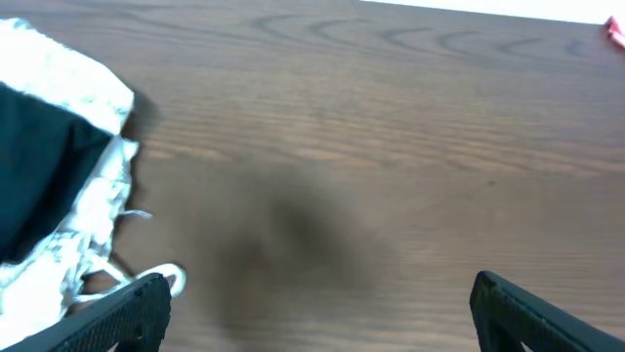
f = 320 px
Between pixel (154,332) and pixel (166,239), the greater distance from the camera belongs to pixel (166,239).
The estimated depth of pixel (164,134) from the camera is 34.1cm.
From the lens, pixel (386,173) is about 34.6cm away.
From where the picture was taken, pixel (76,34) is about 41.2cm away.
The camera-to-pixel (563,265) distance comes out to 30.9cm.
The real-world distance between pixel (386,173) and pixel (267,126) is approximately 14.4cm.
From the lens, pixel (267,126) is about 36.4cm away.
